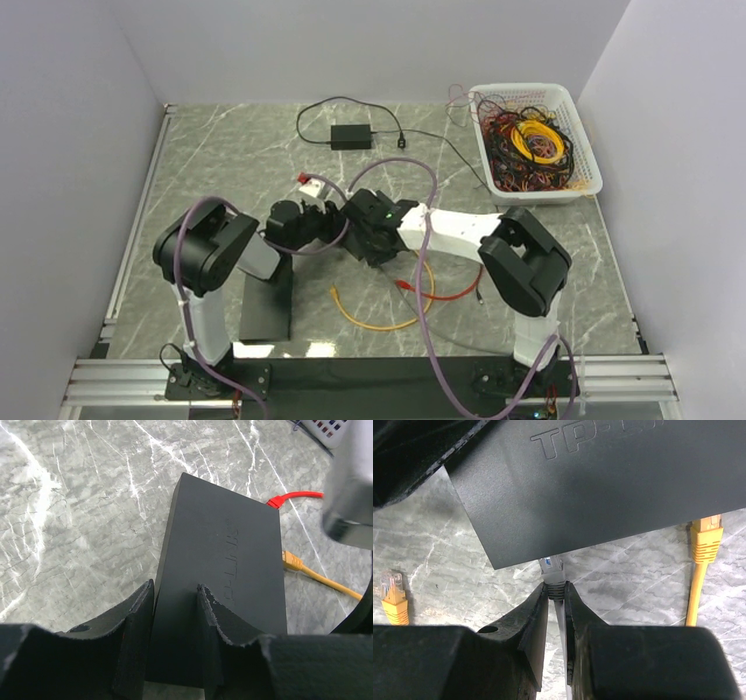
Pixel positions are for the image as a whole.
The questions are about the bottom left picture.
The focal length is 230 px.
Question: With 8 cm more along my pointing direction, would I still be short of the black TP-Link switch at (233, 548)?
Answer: no

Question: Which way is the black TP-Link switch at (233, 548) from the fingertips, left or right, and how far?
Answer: right by 42 mm

